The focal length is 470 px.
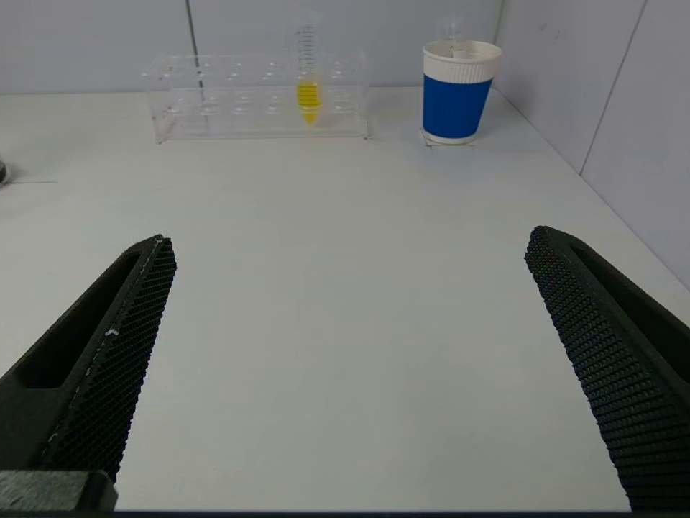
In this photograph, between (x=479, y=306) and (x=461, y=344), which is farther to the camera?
(x=479, y=306)

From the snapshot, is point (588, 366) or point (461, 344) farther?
point (461, 344)

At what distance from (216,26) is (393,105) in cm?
25.5

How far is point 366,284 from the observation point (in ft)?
1.078

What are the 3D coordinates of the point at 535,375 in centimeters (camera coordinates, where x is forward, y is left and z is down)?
(27.0, -10.7, 6.6)

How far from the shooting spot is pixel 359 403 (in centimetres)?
25.1

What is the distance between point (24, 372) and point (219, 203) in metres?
0.345

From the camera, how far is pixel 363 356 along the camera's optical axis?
277mm

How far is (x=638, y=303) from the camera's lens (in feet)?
0.311

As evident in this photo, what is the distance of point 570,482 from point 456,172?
1.006 feet

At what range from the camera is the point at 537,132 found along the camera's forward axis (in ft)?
1.778

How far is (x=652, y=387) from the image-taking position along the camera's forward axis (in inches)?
3.14

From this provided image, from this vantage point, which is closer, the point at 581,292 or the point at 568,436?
the point at 581,292

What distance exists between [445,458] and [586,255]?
0.153 meters

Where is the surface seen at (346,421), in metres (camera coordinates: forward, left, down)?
(0.241, 0.000, 0.084)

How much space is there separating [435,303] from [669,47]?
253 millimetres

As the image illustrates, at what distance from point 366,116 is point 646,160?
0.306m

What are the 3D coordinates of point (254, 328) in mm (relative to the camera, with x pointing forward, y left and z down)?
(292, 57, 44)

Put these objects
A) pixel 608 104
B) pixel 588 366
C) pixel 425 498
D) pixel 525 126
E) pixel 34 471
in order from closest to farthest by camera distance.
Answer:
pixel 34 471, pixel 588 366, pixel 425 498, pixel 608 104, pixel 525 126

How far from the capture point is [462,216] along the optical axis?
0.400 metres

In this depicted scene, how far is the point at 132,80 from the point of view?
0.639 meters

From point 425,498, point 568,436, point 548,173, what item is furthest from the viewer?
point 548,173

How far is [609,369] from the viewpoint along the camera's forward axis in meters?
0.092
